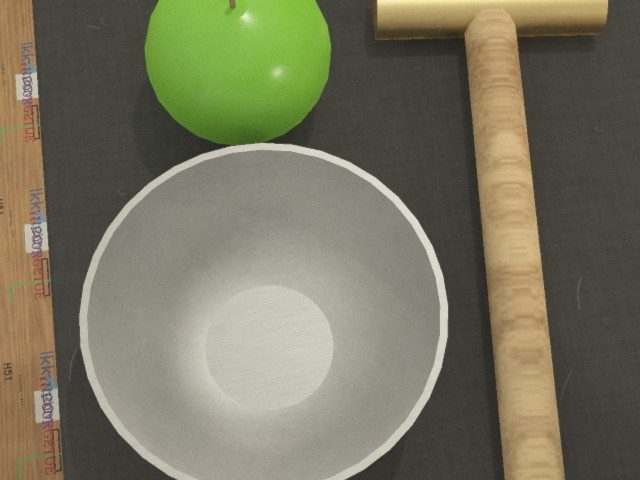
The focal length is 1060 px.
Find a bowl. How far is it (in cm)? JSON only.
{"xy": [263, 317], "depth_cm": 47.4}
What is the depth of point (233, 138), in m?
0.468
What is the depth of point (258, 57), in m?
0.442
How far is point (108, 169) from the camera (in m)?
0.501
